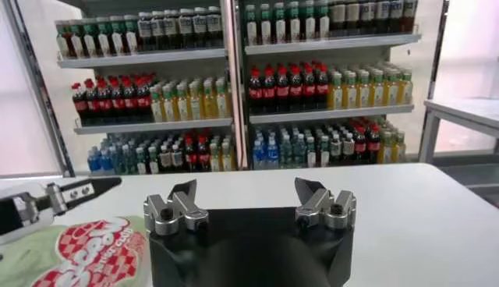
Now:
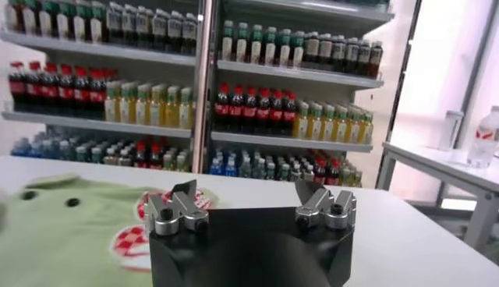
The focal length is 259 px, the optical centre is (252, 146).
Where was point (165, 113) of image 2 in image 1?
[205, 106]
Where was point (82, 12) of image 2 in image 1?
[117, 28]
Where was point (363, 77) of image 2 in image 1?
[398, 34]
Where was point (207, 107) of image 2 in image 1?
[241, 94]
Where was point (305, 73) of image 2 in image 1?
[333, 42]
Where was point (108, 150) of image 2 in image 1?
[162, 147]
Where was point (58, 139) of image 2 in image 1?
[119, 143]
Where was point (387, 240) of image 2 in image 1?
[422, 214]
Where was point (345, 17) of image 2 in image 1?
out of view
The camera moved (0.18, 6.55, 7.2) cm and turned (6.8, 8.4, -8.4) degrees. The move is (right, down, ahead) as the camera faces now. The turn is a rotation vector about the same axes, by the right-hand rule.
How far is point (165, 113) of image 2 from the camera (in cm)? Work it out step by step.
Match in image 1: (205, 106)
Lens distortion: small
With the camera's turn undone = (205, 106) rotated by (-6.8, -8.4, 8.4) degrees = (170, 127)
Disparity in y = 127 - 113 = 14 px
Pixels from centre = 127 - 146 = -19 px
Depth = (focal length * move down - pixels from centre * move ahead) / disparity = (259 * 6.55 - (-19) * 7.2) / 14 = (1696.45 - (-136.8)) / 14 = 1833.25 / 14 = 130.9 cm
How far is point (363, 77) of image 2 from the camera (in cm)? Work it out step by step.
Match in image 1: (398, 34)
Lens distortion: small
With the camera's turn undone = (398, 34) rotated by (-6.8, -8.4, 8.4) degrees = (358, 92)
Disparity in y = 92 - 77 = 15 px
Pixels from centre = 92 - 146 = -54 px
Depth = (focal length * move down - pixels from centre * move ahead) / disparity = (259 * 6.55 - (-54) * 7.2) / 15 = (1696.45 - (-388.8)) / 15 = 2085.25 / 15 = 139.0 cm
